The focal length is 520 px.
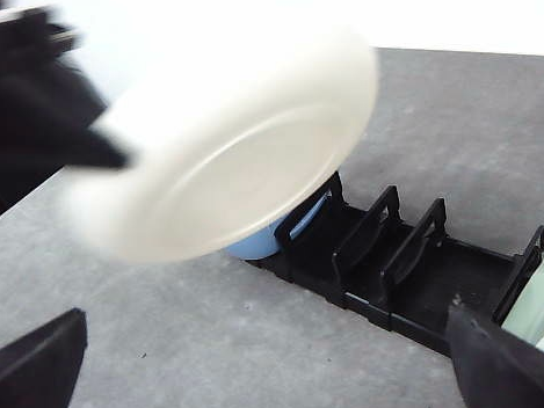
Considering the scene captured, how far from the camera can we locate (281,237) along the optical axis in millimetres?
537

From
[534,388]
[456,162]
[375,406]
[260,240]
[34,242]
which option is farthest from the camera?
[34,242]

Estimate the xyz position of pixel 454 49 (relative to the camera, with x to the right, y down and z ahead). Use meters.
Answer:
(0.282, -0.240, 0.816)

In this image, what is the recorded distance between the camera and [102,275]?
0.691 meters

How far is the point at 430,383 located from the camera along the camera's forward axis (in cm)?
44.7

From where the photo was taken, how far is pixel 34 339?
0.346 ft

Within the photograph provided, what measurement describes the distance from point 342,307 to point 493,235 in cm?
17.0

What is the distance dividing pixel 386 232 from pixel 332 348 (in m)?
0.136

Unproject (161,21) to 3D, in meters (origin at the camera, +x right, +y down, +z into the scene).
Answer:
(-0.265, -0.439, 1.258)

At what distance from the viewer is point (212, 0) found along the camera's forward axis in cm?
109.0

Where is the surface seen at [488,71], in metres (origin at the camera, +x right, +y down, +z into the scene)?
(0.305, -0.187, 0.743)

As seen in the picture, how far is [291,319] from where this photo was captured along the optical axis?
1.775 feet

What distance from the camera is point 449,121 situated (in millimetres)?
693

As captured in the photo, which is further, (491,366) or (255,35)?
(255,35)

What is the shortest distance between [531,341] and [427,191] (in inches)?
9.29

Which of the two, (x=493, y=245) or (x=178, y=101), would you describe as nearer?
(x=178, y=101)

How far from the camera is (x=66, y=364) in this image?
10.8 centimetres

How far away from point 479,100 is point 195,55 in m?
0.556

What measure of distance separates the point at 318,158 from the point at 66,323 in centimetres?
23.6

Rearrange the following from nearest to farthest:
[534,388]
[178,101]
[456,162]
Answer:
[534,388] < [178,101] < [456,162]

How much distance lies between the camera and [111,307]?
0.639 metres

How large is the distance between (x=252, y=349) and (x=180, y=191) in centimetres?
29.6

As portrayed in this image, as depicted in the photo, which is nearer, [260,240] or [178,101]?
[178,101]
